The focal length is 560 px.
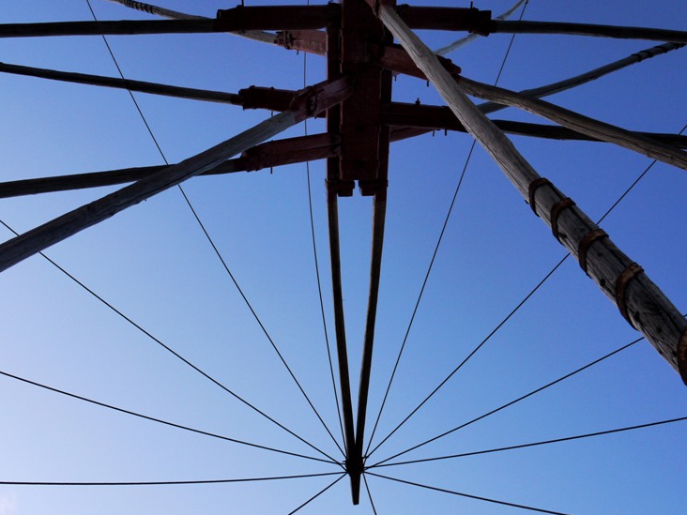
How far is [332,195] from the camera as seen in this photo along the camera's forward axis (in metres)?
8.79

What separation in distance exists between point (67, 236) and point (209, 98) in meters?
4.56

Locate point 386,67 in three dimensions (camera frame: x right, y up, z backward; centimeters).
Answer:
(61, 269, -784)

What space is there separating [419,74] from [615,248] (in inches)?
212

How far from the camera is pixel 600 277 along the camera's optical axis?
2893 mm

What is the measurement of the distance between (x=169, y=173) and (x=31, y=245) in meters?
1.64

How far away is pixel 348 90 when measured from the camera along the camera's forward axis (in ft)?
25.9

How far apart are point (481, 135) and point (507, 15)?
30.0ft

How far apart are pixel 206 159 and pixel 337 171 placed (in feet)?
11.7

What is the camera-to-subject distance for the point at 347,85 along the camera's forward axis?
787 cm

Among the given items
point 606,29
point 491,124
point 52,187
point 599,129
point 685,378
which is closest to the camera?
point 685,378

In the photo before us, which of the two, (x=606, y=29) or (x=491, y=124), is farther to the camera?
(x=606, y=29)

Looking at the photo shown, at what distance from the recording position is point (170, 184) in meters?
5.04

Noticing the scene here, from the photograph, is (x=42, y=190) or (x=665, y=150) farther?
(x=42, y=190)

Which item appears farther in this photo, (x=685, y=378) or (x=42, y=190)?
(x=42, y=190)

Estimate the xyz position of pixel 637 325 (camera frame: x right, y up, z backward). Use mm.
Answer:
(1422, -326, -2663)

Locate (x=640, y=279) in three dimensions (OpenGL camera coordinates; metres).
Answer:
(1.45, -0.10, -2.68)

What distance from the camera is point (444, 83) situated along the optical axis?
4616 mm

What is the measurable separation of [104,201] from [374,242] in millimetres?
5177

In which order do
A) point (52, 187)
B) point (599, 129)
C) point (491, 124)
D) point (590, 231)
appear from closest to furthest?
1. point (590, 231)
2. point (491, 124)
3. point (599, 129)
4. point (52, 187)

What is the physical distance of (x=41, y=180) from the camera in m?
5.69

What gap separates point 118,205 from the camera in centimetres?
447

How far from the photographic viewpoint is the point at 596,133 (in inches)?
194
